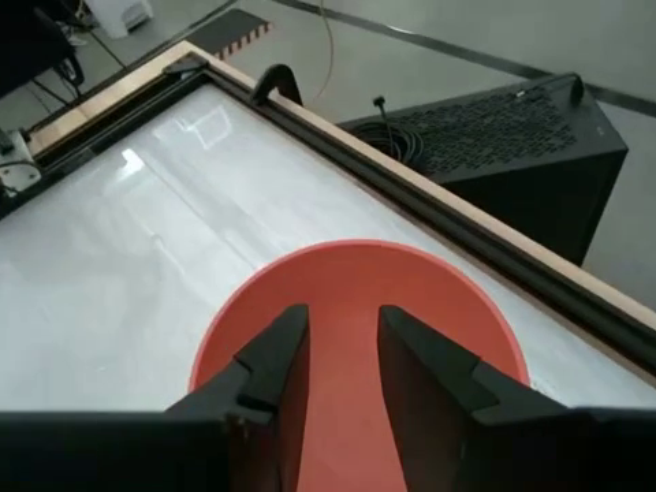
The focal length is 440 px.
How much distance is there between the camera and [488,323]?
0.203 m

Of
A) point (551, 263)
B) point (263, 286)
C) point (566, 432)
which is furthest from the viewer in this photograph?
point (551, 263)

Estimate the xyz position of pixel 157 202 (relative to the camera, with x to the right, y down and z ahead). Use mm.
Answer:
(-219, -55, 553)

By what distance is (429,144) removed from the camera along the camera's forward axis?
0.841m

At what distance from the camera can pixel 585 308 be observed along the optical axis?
1.149 feet

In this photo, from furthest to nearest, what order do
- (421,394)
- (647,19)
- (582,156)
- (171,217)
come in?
(647,19) > (582,156) > (171,217) > (421,394)

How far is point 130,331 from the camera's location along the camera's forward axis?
436mm

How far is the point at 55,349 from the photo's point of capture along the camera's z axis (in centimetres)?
44.1

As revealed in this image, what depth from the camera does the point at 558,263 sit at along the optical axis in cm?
37.5

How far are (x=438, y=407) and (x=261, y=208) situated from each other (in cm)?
45.3

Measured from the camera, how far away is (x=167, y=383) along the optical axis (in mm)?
389

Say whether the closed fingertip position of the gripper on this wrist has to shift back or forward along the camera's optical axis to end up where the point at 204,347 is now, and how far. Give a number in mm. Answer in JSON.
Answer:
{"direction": "forward", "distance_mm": 106}

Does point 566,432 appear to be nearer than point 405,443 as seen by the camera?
Yes

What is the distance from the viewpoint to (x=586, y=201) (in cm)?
82.8

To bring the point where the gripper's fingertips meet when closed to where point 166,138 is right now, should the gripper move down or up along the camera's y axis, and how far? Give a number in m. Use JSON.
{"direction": "up", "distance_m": 0.178}

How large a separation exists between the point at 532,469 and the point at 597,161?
84.0 centimetres

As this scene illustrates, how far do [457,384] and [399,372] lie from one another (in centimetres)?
2.0

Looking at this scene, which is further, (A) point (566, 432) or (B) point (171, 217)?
(B) point (171, 217)

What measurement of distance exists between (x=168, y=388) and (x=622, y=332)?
36.6cm

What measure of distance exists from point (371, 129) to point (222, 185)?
438 millimetres

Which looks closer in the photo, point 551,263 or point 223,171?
point 551,263

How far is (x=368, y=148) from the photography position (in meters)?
0.500

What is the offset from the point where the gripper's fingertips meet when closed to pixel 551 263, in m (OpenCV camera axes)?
(0.178, -0.005, 0.263)

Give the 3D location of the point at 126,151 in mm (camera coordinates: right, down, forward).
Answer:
(-304, -143, 644)

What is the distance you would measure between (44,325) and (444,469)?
521mm

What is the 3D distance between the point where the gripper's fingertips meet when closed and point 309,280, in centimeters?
13.7

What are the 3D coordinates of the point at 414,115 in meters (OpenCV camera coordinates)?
(0.170, -0.260, 0.895)
